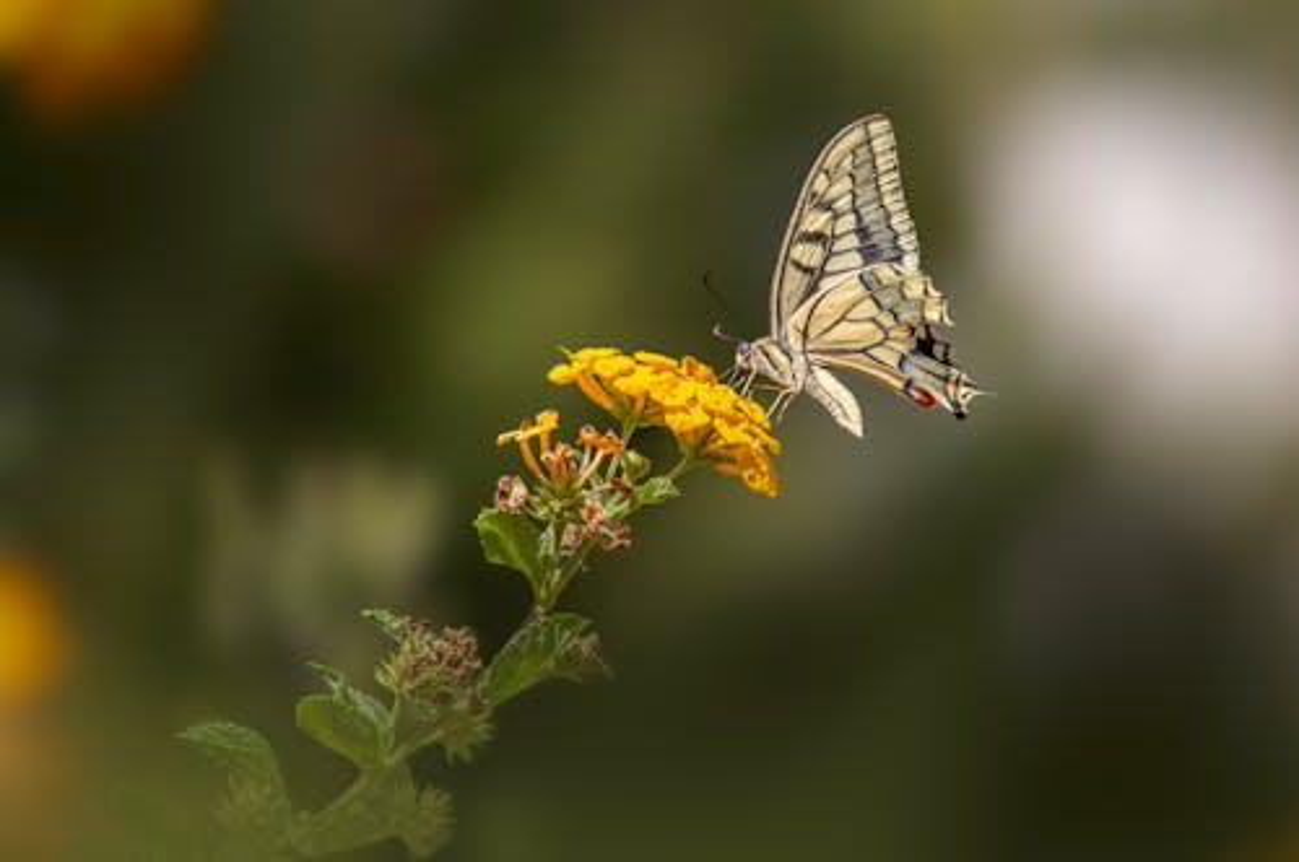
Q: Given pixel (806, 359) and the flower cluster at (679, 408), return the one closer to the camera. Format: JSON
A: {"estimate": "flower cluster at (679, 408)"}
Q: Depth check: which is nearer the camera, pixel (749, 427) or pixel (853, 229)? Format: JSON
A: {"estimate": "pixel (749, 427)"}
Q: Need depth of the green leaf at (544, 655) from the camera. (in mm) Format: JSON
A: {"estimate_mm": 405}
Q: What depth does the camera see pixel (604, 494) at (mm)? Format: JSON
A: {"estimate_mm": 420}
